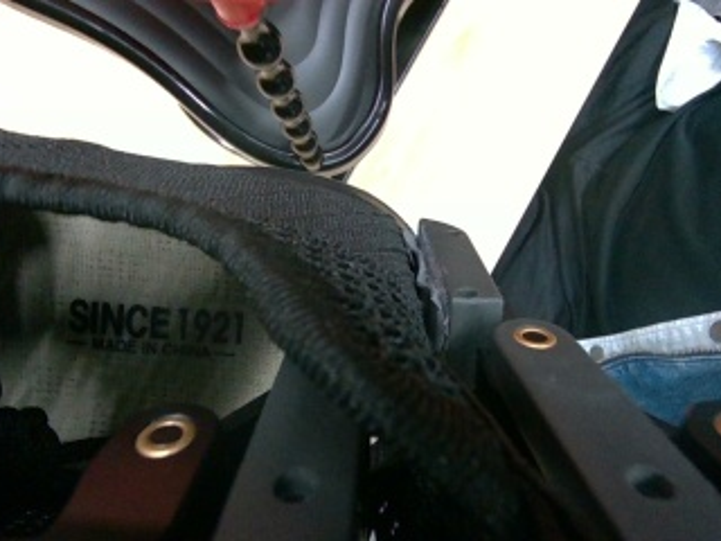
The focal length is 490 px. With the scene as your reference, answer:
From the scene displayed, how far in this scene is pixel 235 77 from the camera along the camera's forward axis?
307 mm

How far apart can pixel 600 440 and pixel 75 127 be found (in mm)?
500

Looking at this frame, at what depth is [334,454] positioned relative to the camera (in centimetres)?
6.1

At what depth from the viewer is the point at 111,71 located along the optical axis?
0.441 metres

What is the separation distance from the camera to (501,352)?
0.078 meters

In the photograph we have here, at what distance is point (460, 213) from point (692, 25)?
329 mm

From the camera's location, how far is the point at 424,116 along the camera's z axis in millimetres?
433

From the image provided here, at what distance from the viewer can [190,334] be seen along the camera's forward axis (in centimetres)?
12.8

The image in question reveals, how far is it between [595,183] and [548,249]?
0.081 metres

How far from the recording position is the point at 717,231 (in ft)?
1.275

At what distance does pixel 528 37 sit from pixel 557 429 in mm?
453

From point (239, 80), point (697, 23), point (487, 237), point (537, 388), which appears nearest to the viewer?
point (537, 388)

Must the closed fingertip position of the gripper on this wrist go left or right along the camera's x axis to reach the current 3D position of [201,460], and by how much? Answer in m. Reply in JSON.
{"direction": "left", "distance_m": 0.026}

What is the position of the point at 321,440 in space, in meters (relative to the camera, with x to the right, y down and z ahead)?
(-0.005, 0.022, 0.063)

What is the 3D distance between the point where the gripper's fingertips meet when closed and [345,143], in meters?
0.235

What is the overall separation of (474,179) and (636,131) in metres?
0.197

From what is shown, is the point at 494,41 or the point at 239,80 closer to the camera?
the point at 239,80

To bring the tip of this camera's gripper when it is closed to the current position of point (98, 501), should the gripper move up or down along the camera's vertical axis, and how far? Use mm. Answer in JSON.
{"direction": "down", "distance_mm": 30}

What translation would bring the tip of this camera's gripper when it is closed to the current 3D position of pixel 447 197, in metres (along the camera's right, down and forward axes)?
(0.070, -0.060, 0.323)

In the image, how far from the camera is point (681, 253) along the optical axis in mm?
404

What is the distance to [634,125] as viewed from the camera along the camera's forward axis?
0.490 metres

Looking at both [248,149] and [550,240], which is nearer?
[248,149]

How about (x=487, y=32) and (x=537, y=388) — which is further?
(x=487, y=32)

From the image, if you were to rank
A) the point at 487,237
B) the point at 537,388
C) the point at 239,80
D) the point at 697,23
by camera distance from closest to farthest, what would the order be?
the point at 537,388, the point at 239,80, the point at 487,237, the point at 697,23

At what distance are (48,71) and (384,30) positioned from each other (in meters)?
0.319

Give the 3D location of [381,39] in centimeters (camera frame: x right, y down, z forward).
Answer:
(1.5, -15.5, 32.8)

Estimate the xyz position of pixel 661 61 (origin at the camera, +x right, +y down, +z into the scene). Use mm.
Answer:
(309, -214, 493)
